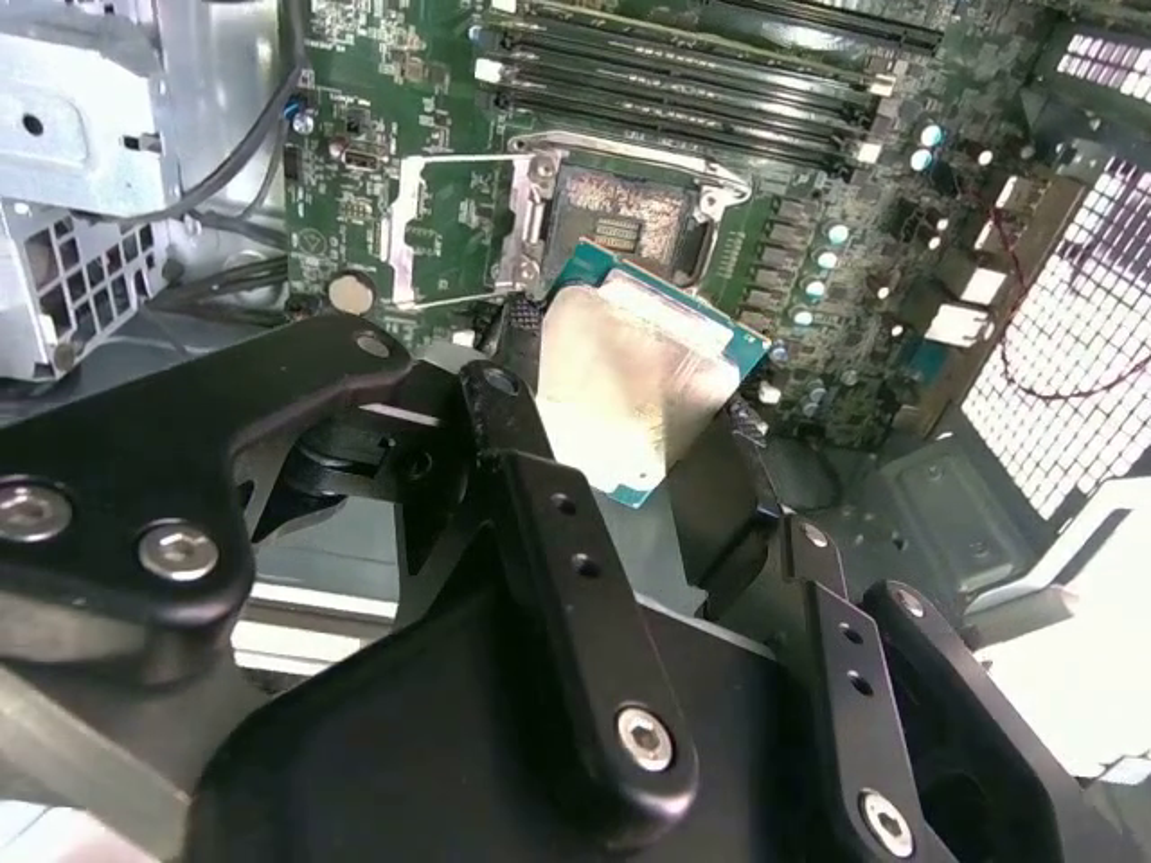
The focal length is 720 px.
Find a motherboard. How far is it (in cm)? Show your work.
Position in the image: (788, 157)
Edges: (288, 224), (982, 224)
Span in the image = 982 - 288 = 694 px
Physical span ~ 29.6 cm
Distance from the camera = focal length * physical span / span in the image = 720 * 29.6 / 694 = 30.7 cm
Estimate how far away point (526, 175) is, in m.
0.288
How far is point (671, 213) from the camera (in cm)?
30.1
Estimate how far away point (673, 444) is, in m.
0.155
